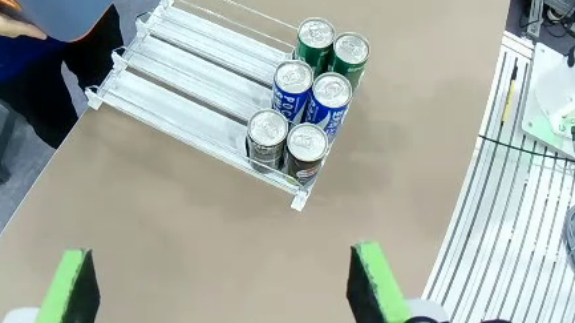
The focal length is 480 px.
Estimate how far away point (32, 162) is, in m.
1.665
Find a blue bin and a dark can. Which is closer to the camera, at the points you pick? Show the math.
Blue bin: pixel (64, 3), depth ≈ 49.4 cm
Dark can: pixel (306, 141), depth ≈ 59.2 cm
Comparison: 49.4 < 59.2
Closer to the camera: blue bin
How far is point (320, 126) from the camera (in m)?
0.642
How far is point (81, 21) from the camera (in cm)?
53.8
